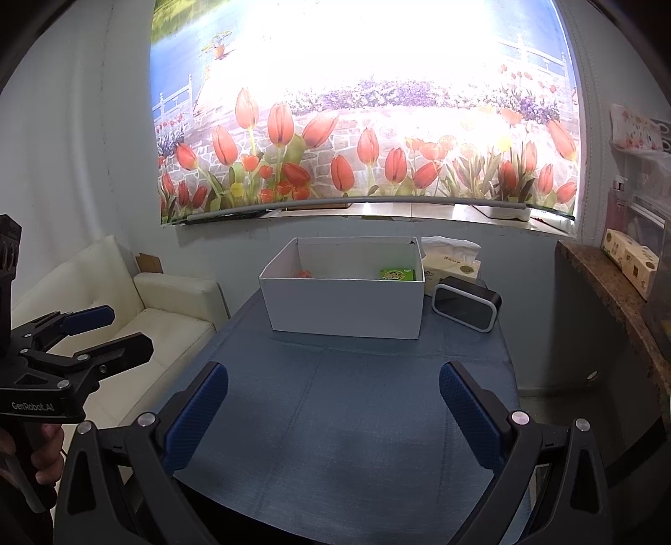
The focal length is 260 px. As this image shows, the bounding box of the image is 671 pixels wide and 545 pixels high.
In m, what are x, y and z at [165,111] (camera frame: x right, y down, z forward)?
(-0.612, -0.659, 0.633)

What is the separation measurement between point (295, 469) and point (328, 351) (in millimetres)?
218

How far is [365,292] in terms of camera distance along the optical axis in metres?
0.41

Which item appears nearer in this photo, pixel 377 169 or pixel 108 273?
pixel 377 169

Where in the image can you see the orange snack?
[304, 273]

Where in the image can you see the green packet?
(397, 275)

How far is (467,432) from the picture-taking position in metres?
0.08

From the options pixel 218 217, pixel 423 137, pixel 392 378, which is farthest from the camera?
pixel 218 217

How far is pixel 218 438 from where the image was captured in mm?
297

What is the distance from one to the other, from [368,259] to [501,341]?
13.72 inches

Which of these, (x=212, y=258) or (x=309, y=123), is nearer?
(x=309, y=123)

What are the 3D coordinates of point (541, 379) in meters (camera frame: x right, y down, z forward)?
(0.883, 0.378, 0.765)

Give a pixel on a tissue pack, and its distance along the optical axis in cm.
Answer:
[451, 268], 49.7 cm

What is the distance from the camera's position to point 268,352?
44.8 centimetres

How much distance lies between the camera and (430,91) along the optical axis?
1.521 feet

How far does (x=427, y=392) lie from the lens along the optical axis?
341 mm

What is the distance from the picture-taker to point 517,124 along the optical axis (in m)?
0.44

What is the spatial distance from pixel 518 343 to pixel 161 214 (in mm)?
1426

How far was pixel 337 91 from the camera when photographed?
518 millimetres

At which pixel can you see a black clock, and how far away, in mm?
(466, 304), 435 mm

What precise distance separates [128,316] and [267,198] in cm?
101.2
